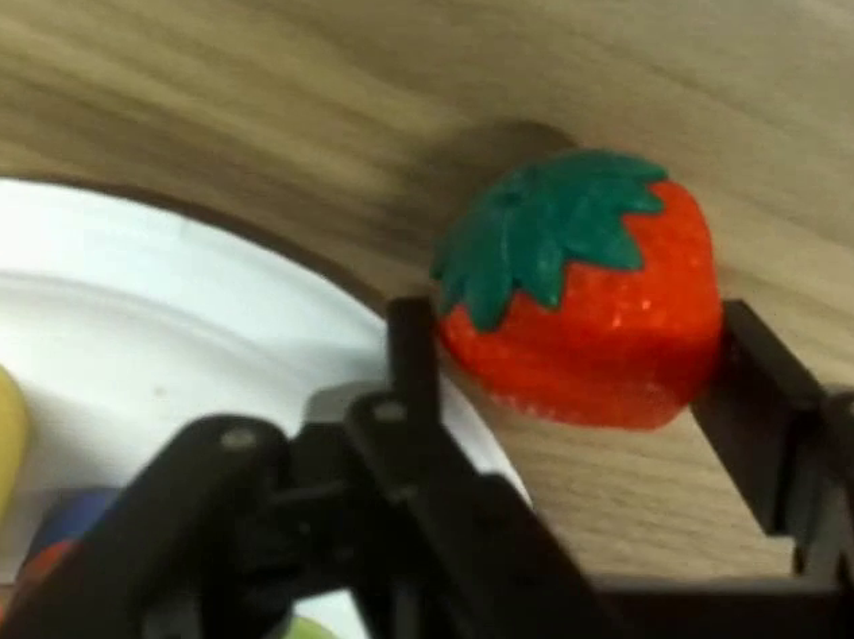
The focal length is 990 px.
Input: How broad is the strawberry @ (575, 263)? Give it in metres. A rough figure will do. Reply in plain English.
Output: To fit around the strawberry @ (575, 263), the fingers should spread 0.04m.
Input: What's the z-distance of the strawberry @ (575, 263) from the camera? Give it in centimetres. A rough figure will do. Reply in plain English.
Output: Seen from the camera, the strawberry @ (575, 263) lies at a depth of 14cm.
